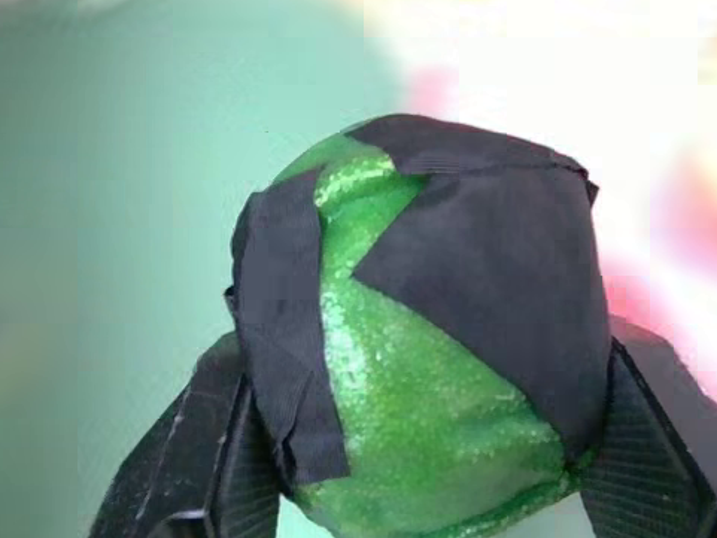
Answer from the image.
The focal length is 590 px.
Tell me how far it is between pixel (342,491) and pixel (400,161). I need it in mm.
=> 40 mm
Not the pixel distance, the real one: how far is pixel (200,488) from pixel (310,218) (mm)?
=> 32 mm
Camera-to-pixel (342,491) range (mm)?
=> 69 mm
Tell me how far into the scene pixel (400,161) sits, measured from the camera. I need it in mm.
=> 70 mm
